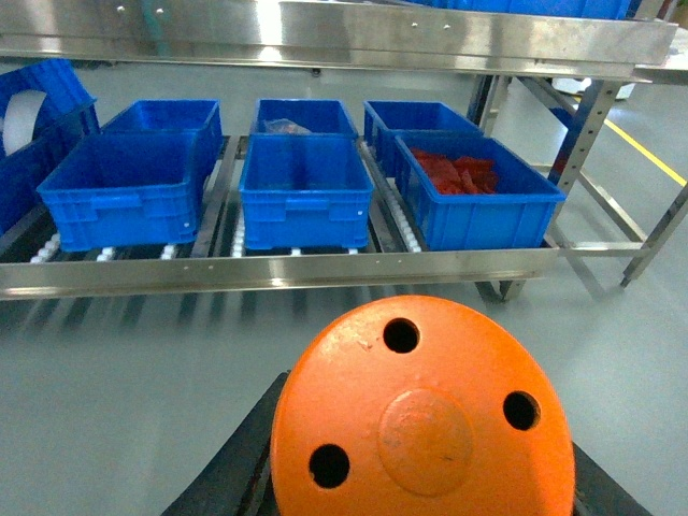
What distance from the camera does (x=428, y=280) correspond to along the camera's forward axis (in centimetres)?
115.7

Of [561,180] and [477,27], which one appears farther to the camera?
[561,180]

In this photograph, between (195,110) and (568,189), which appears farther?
(195,110)

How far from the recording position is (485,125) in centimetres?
175.1

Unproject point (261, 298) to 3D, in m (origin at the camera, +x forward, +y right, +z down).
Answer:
(1.448, -0.298, 0.104)

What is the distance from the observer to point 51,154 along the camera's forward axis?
4.336 feet

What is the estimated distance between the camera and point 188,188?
1.05m

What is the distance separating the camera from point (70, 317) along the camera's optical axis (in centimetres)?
133.4

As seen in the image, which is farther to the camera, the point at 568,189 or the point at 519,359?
the point at 568,189

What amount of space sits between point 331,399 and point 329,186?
141.1cm

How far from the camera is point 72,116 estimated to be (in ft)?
4.87

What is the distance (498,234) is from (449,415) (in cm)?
115.7

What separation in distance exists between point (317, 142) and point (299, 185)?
6.21 inches

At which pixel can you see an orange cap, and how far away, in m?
(356, 387), 0.068 m

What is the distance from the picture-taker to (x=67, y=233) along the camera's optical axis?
3.363 feet

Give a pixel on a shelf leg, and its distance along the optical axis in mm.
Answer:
(585, 140), 1105 mm

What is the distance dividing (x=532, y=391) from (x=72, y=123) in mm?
1814

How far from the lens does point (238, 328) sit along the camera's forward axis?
1.34m

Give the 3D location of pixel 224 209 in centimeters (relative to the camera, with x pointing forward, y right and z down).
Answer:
(133.8, -39.3, -18.2)
